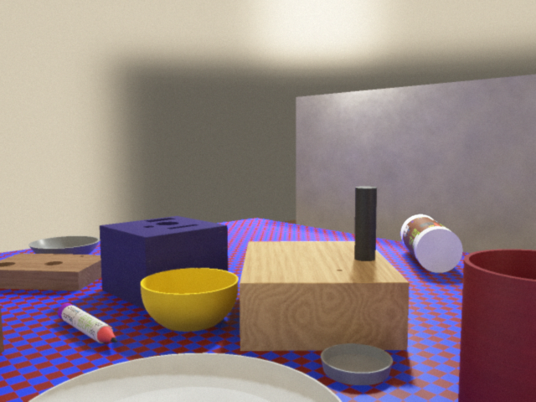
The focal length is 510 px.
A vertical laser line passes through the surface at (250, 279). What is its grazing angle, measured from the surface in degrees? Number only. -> 89
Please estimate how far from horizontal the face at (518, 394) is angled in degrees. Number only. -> 90
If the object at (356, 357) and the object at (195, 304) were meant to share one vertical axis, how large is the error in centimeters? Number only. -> 17
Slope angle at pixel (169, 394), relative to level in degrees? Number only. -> 0
